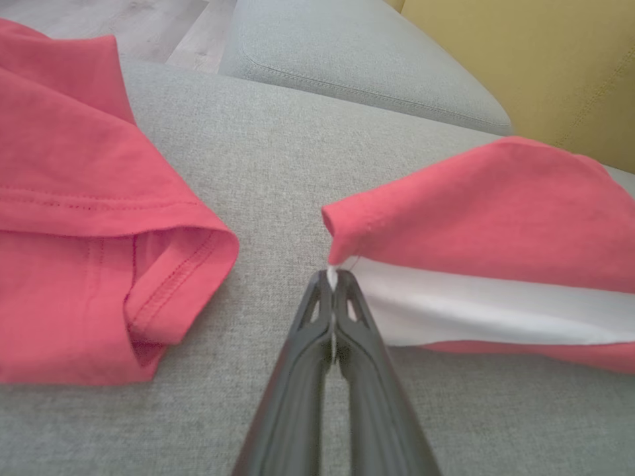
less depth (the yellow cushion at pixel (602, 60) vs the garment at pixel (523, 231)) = garment
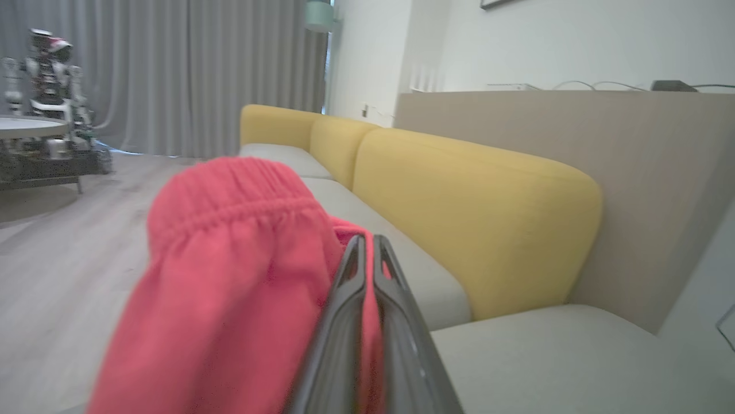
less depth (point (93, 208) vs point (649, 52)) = point (649, 52)
